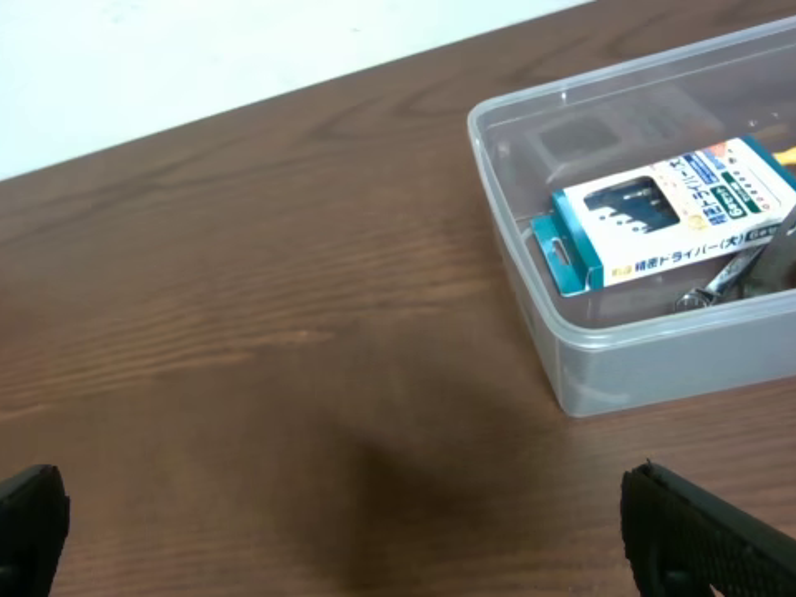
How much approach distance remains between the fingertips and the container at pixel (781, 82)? around 30.1 centimeters
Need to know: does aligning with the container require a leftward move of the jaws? no
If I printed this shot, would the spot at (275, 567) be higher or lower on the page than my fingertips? lower
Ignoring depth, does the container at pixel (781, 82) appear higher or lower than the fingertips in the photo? higher
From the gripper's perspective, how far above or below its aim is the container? up by 4.6 centimeters
